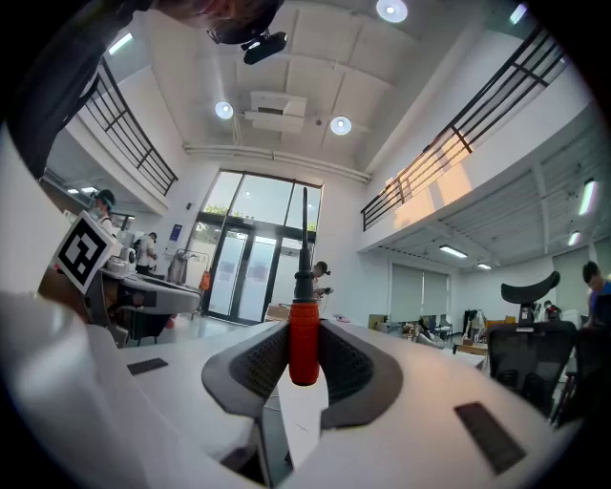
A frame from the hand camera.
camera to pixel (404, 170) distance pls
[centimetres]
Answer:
It's about 247.2 centimetres away.
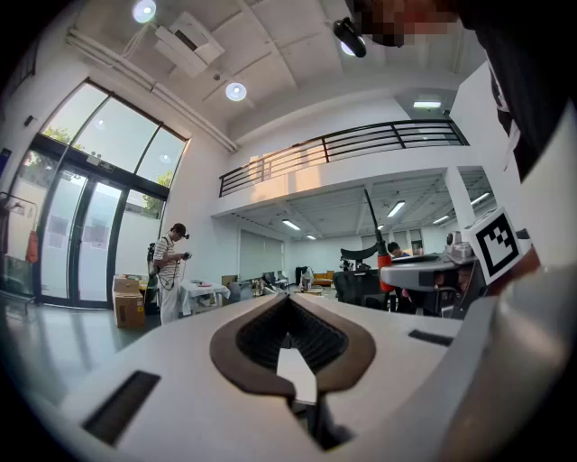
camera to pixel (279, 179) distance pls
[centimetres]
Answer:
It's about 270.5 centimetres away.
